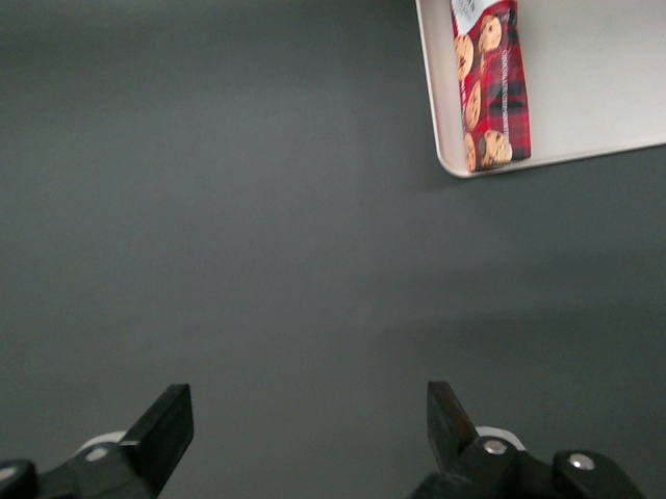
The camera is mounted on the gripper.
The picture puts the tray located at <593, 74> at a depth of 43.3 cm.
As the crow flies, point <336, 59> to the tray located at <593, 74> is 27.9 cm.
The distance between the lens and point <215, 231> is 49.1 cm.
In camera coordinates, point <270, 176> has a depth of 47.6 cm.
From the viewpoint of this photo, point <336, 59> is 45.4 cm away.
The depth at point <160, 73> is 46.9 cm.
